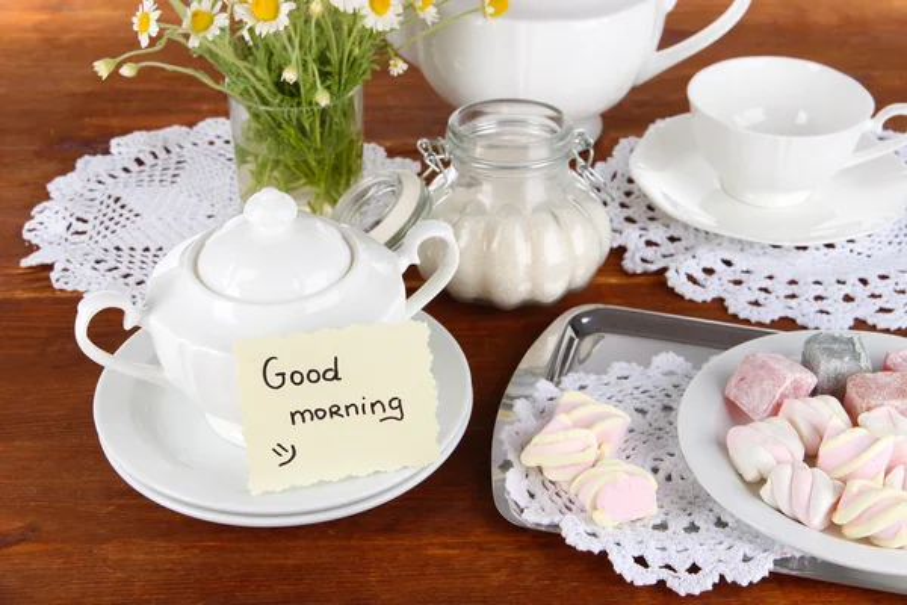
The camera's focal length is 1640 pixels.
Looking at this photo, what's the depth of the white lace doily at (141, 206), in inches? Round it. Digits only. 36
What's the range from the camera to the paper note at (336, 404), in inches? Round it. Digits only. 26
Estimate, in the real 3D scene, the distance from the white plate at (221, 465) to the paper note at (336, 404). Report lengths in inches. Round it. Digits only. 2
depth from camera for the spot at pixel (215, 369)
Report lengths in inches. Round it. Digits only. 26
